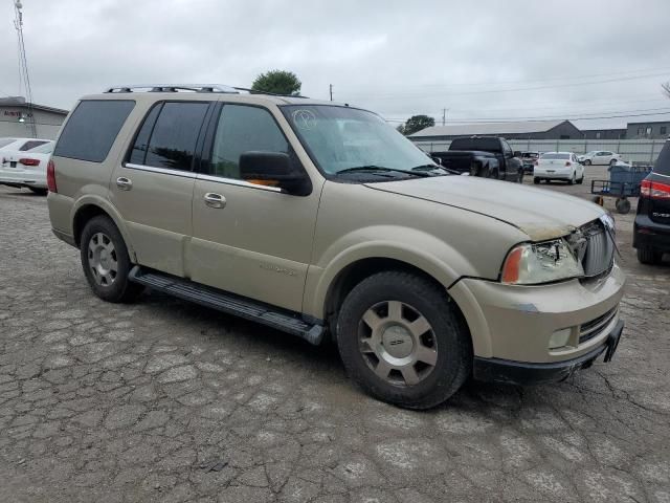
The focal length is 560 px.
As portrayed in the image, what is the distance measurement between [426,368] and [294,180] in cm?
139

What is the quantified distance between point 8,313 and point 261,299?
254cm

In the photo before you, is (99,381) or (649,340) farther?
(649,340)

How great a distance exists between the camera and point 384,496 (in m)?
2.54

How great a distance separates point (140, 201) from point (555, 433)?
346 centimetres

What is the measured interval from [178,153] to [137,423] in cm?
214

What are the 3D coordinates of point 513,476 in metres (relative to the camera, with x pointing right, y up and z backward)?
(0.87, -1.09, -2.72)

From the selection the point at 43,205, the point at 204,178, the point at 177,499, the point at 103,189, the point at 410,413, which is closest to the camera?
the point at 177,499

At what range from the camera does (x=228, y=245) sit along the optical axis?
13.0ft

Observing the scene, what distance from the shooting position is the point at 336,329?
358 cm

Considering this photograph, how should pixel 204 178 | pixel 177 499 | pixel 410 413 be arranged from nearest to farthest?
1. pixel 177 499
2. pixel 410 413
3. pixel 204 178

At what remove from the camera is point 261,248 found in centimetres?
378

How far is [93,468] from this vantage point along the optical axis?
2.70 meters

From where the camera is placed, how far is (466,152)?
15.1m

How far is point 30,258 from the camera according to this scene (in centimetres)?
699

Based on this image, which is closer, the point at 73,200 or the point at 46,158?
the point at 73,200

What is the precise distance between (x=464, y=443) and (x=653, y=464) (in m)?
0.94

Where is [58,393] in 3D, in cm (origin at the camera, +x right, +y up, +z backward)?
(-170, -87, -345)

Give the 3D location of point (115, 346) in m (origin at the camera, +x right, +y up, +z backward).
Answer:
(-1.64, -0.71, -4.18)

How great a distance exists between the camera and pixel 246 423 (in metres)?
3.12

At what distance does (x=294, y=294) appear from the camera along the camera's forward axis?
3.66 m

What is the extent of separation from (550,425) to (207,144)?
300cm

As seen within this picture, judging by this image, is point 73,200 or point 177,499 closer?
point 177,499
